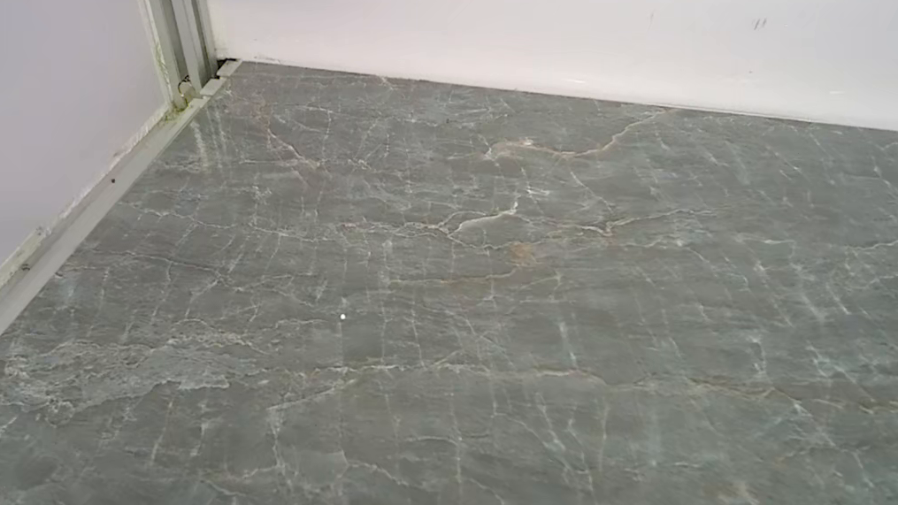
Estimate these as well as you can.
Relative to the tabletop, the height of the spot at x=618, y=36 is 3 centimetres.
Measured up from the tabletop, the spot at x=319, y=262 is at 0 centimetres.
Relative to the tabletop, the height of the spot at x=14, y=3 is 8 centimetres.
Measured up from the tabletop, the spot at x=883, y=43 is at 4 centimetres.
